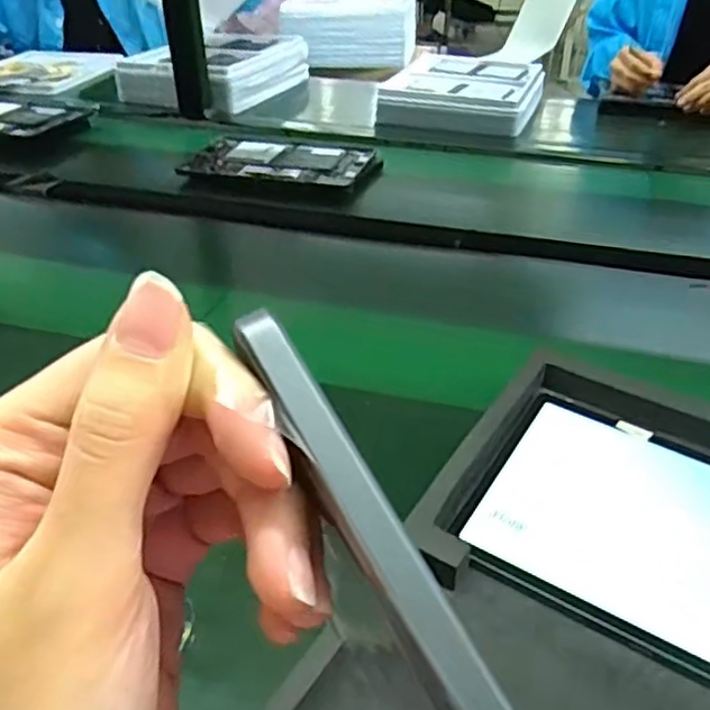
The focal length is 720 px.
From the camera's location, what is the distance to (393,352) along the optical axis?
130.3cm

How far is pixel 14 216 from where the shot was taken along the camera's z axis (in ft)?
6.67

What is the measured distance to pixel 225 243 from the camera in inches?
55.96

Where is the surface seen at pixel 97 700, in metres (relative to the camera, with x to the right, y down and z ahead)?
(-0.043, 0.058, 0.120)

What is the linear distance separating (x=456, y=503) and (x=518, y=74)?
47.46 inches

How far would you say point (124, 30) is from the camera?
5.895 feet

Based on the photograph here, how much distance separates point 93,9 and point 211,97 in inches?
29.79

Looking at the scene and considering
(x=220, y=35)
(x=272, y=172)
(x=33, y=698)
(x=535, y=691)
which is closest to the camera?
(x=33, y=698)

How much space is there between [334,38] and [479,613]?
187.6cm

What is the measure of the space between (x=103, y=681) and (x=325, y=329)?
122.8cm

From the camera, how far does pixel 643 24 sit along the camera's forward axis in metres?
1.55

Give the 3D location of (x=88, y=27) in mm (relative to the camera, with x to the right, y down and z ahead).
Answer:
(-672, -825, 1811)

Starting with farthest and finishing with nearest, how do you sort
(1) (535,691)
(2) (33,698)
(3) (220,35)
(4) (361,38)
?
(4) (361,38), (3) (220,35), (1) (535,691), (2) (33,698)

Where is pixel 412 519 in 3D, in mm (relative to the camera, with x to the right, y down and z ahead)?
(36, 102, 446)

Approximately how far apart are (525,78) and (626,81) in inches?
7.52

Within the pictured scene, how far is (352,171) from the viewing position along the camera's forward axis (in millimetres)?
1027

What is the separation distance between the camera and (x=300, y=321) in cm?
136.4

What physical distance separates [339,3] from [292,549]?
6.965 ft

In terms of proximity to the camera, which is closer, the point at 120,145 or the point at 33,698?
the point at 33,698

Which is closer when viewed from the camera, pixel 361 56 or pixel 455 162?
pixel 455 162

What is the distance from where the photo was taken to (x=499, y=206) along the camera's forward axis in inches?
51.39

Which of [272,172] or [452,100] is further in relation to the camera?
[452,100]

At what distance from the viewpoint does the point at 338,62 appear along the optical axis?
2.00 m
